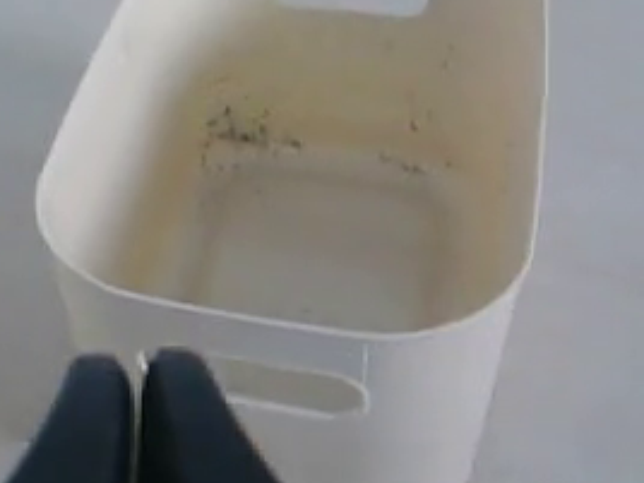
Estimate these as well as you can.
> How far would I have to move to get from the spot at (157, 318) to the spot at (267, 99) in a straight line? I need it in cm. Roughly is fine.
Just about 26 centimetres.
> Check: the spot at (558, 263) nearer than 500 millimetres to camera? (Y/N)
N
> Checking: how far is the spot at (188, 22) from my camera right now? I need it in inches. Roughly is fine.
That's 23 inches.
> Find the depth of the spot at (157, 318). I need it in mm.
That's 400 millimetres.
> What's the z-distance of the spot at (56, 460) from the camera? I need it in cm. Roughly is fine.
I'd estimate 9 centimetres.
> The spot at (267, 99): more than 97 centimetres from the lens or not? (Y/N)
N
